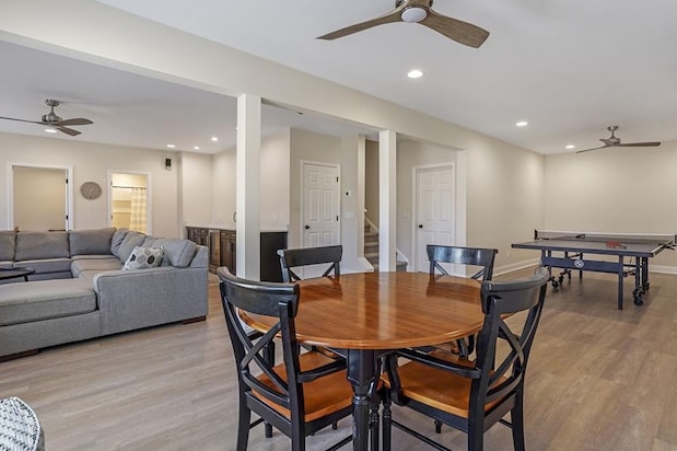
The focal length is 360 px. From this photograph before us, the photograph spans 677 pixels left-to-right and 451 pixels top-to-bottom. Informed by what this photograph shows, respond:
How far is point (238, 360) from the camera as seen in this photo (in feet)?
5.00

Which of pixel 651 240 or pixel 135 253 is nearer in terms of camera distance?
pixel 135 253

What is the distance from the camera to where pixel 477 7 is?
2.53m

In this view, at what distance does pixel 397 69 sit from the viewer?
3.60 m

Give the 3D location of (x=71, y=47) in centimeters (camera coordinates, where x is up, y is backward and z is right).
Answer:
(117, -237, -176)

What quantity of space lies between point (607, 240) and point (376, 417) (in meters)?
6.04

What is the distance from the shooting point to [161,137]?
6.79 m

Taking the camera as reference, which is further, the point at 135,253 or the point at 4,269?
the point at 4,269

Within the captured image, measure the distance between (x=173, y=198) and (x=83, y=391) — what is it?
6.55 m

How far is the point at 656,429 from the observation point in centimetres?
198

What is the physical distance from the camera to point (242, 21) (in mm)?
2717

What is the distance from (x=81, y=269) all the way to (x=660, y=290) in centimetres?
846

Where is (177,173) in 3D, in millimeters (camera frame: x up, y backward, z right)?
(1211, -8385, -3750)

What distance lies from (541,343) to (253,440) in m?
2.73

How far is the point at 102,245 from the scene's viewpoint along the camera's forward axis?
244 inches

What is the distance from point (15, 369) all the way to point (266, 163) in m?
4.68

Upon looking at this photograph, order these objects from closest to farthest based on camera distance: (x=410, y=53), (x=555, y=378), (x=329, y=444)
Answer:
1. (x=329, y=444)
2. (x=555, y=378)
3. (x=410, y=53)

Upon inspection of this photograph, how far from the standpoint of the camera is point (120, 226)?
9.43m

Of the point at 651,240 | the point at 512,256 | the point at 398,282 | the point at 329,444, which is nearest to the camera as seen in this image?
the point at 329,444

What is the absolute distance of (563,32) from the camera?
2.85 meters

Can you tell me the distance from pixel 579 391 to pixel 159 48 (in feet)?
12.7

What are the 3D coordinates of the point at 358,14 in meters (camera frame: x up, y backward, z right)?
(1.55, -2.64, 0.14)
